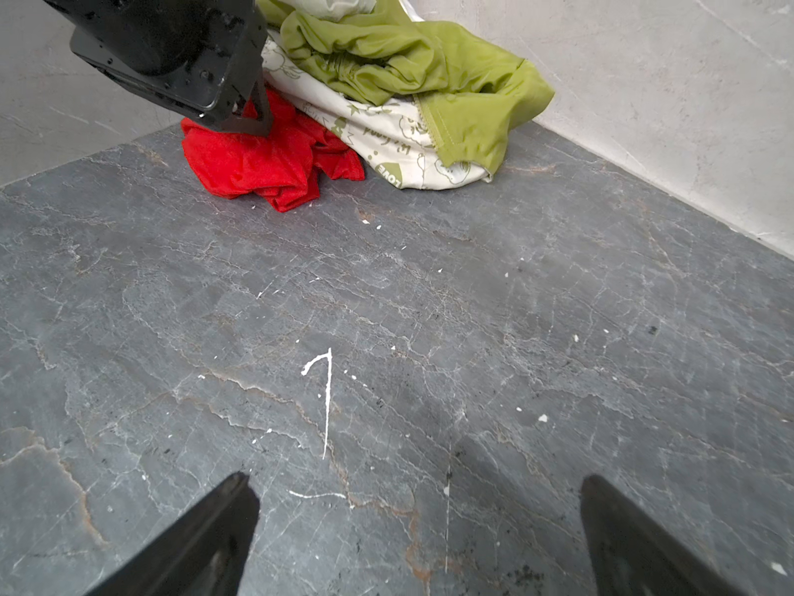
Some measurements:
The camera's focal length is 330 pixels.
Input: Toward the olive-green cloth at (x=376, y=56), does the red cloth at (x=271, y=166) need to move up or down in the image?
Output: up
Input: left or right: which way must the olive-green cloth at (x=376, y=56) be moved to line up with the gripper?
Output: right
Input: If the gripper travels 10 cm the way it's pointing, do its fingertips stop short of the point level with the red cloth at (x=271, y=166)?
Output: yes
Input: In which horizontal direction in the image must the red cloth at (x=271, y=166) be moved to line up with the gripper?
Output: right
